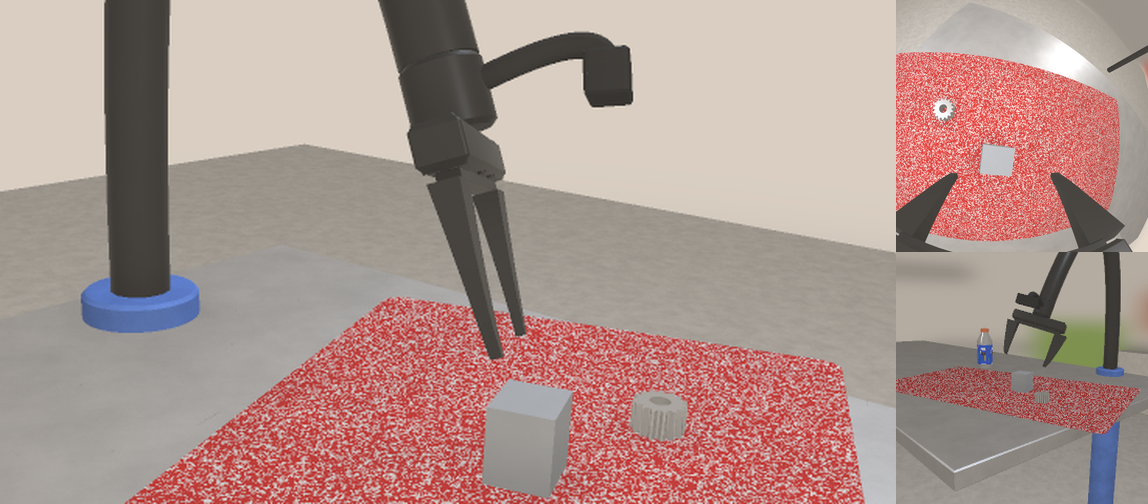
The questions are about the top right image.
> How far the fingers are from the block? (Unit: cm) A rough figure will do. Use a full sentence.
The Euclidean distance from the gripper fingertips to the block is 3 centimeters.
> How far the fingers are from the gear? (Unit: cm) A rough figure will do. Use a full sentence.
The Euclidean distance from the gripper fingertips to the gear is 14 centimeters.
